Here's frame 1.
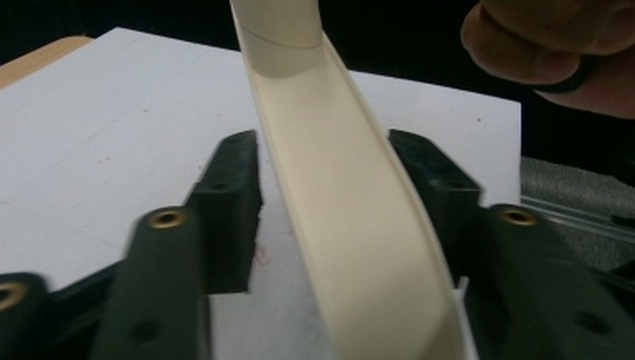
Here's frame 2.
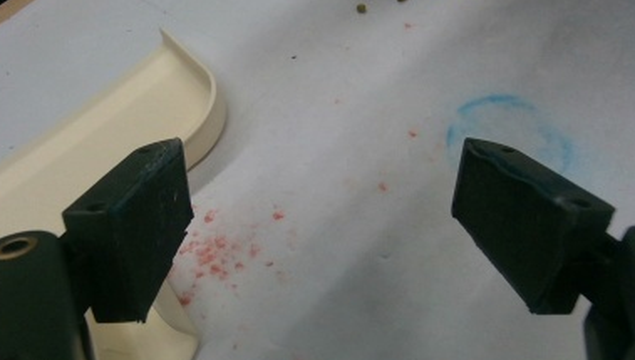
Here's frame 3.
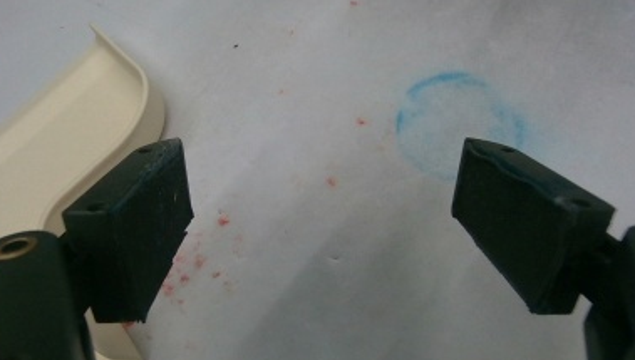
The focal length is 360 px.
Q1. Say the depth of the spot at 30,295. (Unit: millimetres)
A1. 55 mm.

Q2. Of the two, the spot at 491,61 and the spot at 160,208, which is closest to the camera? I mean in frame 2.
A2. The nearer one is the spot at 160,208.

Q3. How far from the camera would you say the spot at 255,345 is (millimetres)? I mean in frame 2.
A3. Roughly 131 mm from the viewpoint.

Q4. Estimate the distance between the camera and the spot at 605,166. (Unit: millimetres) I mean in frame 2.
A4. Its depth is about 139 mm.

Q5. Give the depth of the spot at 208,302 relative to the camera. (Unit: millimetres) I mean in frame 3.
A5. Roughly 131 mm from the viewpoint.

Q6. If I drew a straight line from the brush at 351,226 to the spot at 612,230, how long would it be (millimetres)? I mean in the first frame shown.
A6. They're about 1535 mm apart.

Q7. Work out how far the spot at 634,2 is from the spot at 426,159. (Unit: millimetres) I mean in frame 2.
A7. That's roughly 125 mm.

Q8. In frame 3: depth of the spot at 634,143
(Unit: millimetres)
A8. 125 mm from the camera.

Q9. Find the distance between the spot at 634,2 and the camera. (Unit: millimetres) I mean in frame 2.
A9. Roughly 174 mm.

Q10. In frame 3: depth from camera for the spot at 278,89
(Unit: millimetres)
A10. Roughly 169 mm.

